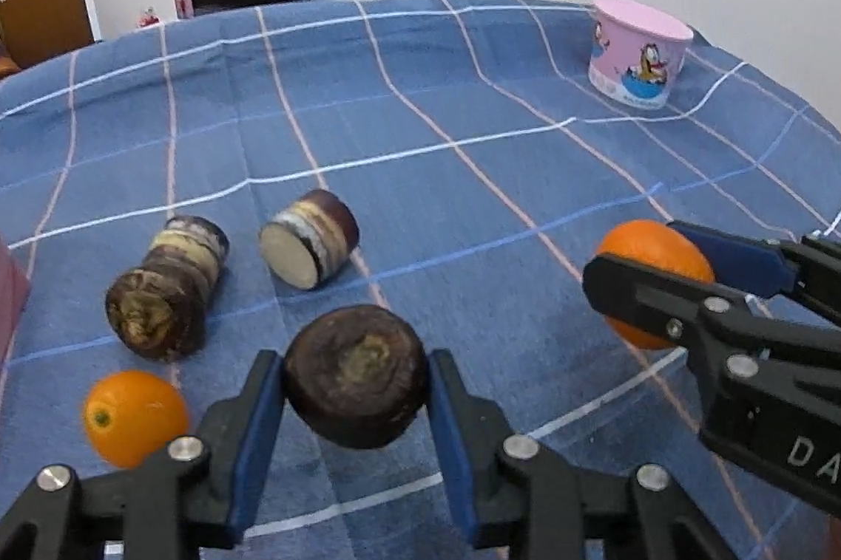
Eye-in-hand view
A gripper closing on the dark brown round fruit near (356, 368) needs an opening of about 1.4in.
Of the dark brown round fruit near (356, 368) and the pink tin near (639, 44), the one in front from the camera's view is the dark brown round fruit.
